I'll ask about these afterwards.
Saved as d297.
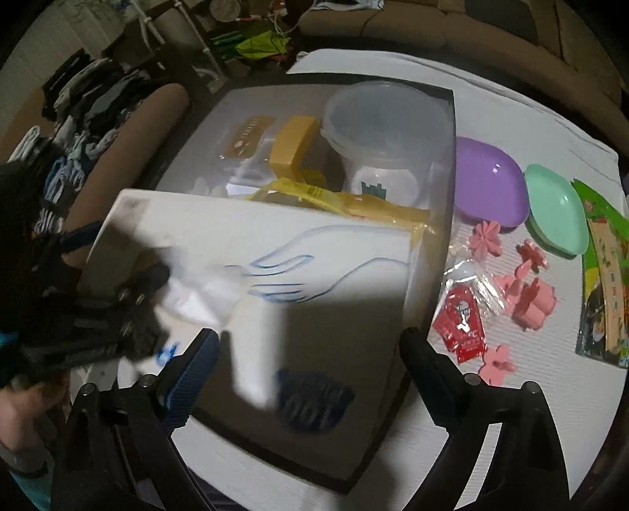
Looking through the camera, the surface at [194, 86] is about 63.2 centimeters away.
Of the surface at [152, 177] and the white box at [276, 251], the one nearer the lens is the white box at [276, 251].
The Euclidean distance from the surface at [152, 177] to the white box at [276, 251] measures 19.8 centimeters.
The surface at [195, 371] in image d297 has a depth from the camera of 8.4 centimeters.
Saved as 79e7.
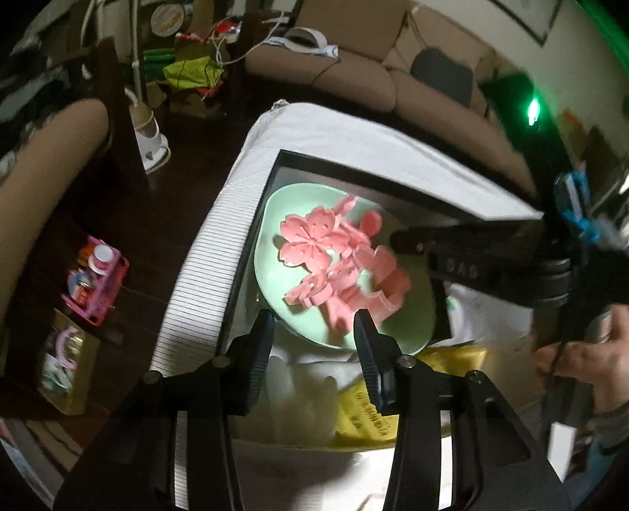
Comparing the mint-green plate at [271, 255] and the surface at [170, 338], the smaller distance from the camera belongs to the mint-green plate at [271, 255].
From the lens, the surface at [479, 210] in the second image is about 40.2 centimeters away.
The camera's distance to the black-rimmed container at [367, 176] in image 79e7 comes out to 17.4 centimeters.
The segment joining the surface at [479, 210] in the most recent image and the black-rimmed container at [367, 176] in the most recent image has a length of 37.5 centimeters.
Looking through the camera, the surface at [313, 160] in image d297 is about 21.8 centimeters away.
